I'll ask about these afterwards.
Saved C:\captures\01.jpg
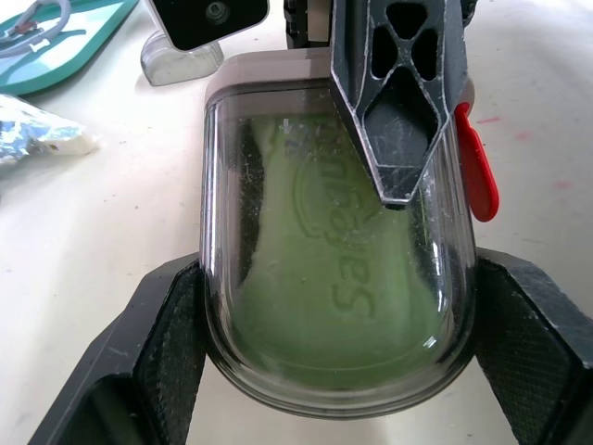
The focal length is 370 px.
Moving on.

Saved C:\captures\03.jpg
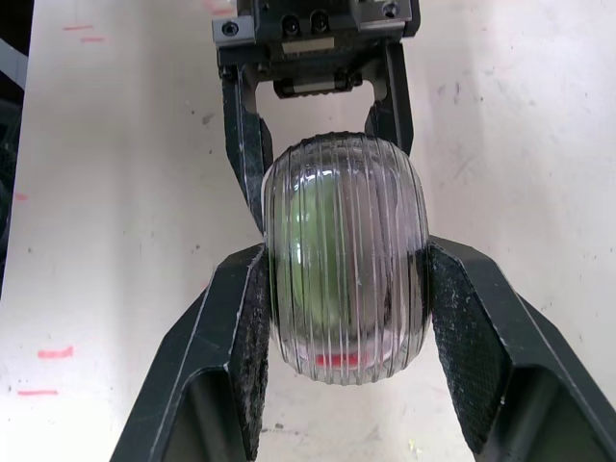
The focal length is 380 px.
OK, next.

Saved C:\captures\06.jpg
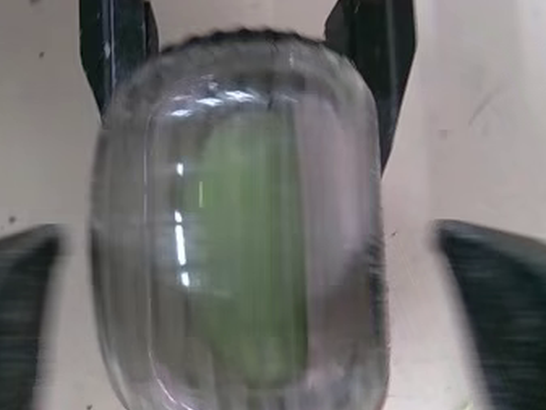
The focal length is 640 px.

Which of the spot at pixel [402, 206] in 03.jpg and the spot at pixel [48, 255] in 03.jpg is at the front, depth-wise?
the spot at pixel [402, 206] in 03.jpg
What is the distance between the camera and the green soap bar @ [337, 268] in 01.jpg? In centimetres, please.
8.0 cm
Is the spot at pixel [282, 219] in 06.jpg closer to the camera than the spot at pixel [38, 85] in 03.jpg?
yes
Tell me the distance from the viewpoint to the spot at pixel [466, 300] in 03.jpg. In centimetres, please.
7.1 cm
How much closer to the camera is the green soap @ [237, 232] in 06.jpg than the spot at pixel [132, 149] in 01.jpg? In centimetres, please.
16.5 cm
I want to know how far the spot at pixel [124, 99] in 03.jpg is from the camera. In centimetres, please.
22.7 cm
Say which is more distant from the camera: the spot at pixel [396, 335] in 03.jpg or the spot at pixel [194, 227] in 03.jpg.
the spot at pixel [194, 227] in 03.jpg
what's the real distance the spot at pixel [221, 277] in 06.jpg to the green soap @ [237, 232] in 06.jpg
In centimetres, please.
0.7 cm
